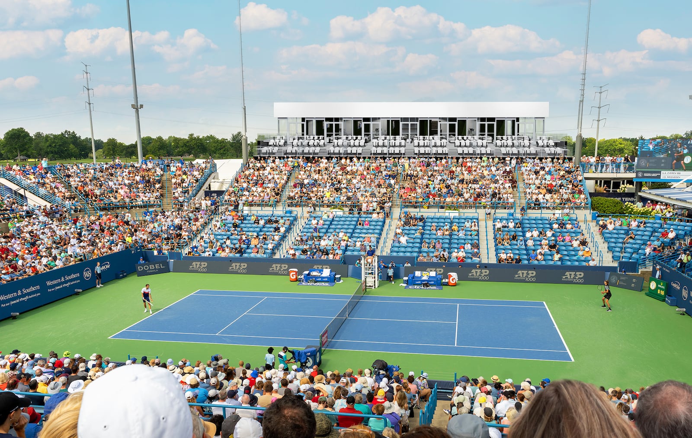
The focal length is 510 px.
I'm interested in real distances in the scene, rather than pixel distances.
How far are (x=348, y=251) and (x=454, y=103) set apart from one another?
2723cm

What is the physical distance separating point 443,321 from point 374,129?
36.1m

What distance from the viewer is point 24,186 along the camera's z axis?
4053 cm

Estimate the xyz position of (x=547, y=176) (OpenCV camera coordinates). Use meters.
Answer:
(17.35, -3.68, 44.09)

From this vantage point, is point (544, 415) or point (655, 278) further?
point (655, 278)

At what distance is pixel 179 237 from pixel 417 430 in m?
37.9

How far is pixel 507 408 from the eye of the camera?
37.1ft

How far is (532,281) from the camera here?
1188 inches

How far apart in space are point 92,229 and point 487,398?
105 ft

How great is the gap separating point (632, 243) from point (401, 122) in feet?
95.4

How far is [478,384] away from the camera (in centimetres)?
1365

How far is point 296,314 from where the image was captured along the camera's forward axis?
80.0 ft

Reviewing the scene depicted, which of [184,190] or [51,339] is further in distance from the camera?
[184,190]

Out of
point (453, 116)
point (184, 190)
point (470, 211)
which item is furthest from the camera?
point (453, 116)

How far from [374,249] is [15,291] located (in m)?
20.3

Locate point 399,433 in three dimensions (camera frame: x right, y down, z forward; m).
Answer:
(1.04, 4.14, 9.88)

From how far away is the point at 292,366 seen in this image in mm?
17203

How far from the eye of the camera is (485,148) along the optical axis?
51438mm

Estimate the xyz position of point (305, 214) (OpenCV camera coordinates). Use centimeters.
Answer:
(-319, -34, 4091)

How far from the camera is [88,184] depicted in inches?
1706

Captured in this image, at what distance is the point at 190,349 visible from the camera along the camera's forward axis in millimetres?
20078

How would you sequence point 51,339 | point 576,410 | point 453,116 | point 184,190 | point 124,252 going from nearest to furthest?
point 576,410 → point 51,339 → point 124,252 → point 184,190 → point 453,116

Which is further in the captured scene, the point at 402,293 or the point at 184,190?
the point at 184,190
